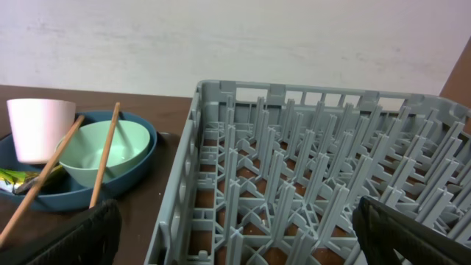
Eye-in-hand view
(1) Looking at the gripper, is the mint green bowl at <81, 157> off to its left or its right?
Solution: left
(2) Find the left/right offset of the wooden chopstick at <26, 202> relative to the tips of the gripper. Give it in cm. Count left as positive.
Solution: +20.1
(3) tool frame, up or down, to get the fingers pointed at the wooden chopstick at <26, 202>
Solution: down
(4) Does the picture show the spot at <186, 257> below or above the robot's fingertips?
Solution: below
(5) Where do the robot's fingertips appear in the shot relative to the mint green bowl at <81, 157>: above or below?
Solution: below
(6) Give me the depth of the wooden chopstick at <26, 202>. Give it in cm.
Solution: 23.0
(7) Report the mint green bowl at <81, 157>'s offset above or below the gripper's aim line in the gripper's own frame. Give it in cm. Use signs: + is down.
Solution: +10.8
